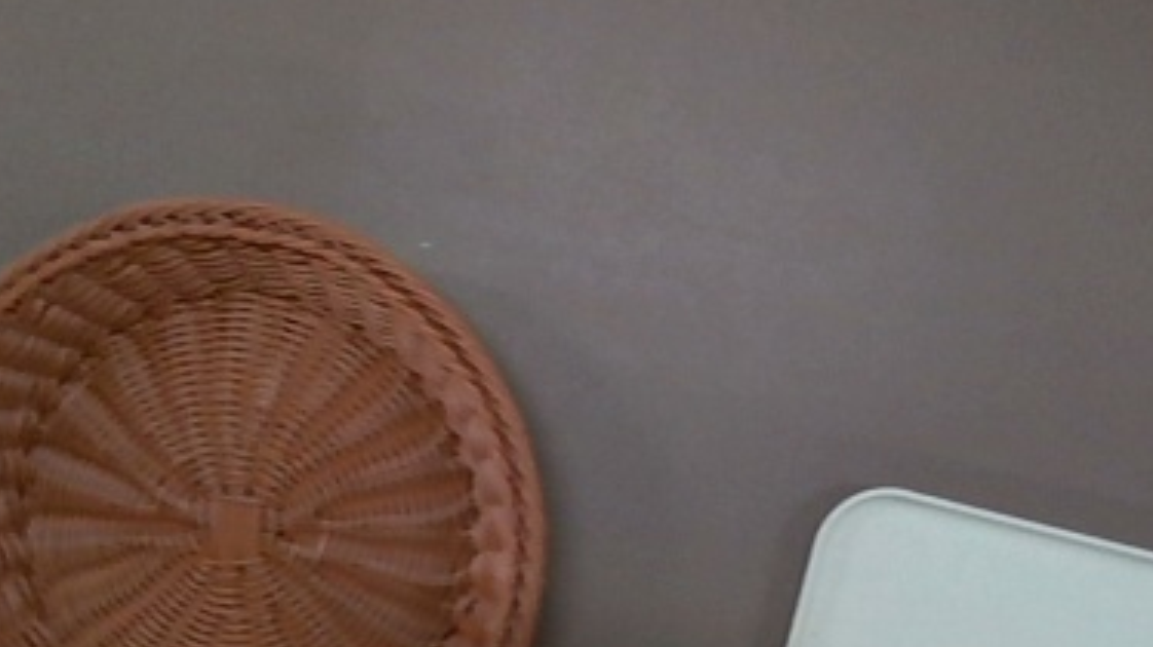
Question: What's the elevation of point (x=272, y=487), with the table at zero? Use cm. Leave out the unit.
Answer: 1.7

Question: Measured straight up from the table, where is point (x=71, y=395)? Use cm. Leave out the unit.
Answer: 1.5

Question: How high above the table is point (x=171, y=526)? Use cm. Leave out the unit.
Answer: 1.6

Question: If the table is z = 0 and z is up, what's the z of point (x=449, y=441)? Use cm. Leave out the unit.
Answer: 1.6

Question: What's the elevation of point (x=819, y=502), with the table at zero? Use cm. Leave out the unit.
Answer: 0.0

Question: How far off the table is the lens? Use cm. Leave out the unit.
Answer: 56.3

